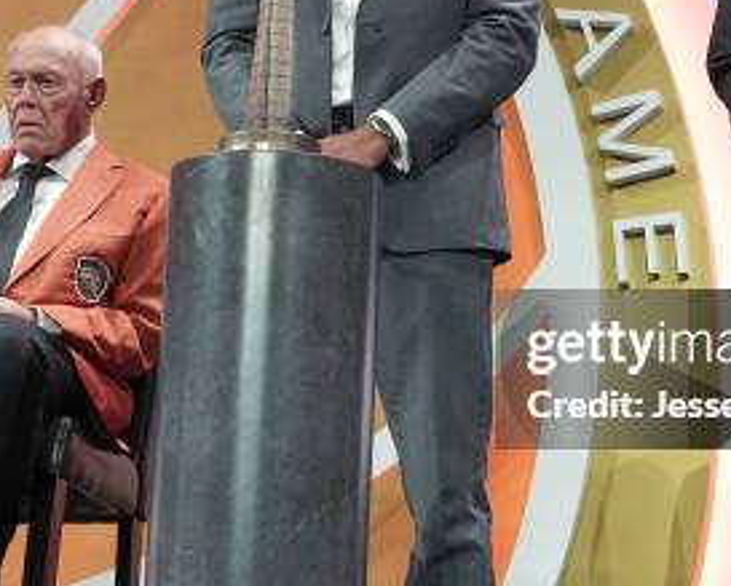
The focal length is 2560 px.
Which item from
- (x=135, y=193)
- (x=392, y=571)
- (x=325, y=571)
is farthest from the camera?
(x=392, y=571)

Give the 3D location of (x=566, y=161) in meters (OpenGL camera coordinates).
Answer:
(0.35, 0.23, -4.52)

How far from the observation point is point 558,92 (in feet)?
14.9

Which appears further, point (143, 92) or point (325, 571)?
point (143, 92)

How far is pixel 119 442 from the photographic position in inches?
145

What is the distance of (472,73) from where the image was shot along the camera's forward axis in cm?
308

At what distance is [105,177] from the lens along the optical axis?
3828mm

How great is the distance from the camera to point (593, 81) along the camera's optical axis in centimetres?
452

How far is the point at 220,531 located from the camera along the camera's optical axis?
2351mm

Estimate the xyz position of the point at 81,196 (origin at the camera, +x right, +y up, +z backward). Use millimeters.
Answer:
(-423, 143, -3806)

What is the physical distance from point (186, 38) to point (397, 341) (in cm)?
200

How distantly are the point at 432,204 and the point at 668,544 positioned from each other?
1.36 m

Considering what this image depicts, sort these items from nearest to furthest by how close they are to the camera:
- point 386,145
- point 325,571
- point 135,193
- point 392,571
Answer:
point 325,571 → point 386,145 → point 135,193 → point 392,571

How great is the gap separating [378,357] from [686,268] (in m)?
1.45

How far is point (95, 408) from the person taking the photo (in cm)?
360

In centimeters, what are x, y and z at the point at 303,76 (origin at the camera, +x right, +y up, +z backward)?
(-8, 27, -315)

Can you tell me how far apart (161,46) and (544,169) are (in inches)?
34.0

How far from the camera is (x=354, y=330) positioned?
2.42 meters

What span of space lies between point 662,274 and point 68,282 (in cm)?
116

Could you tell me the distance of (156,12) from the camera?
4.94m

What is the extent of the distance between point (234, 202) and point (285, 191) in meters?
0.05

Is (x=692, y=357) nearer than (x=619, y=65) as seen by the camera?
Yes

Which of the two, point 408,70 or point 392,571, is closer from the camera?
point 408,70
